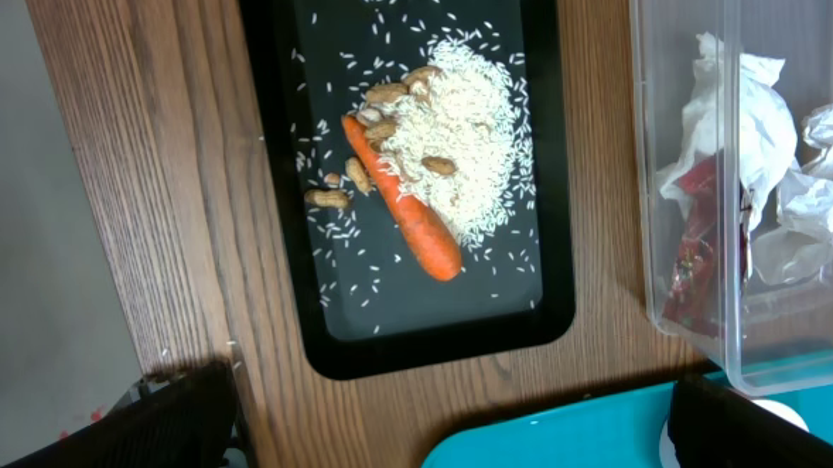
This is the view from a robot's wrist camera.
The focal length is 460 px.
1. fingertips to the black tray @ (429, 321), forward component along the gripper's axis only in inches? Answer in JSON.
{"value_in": 8.3}
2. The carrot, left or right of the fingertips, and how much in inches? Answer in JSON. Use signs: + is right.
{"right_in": -0.6}
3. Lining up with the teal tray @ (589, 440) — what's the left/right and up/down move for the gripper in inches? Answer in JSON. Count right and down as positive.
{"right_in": 4.5, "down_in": 10.3}
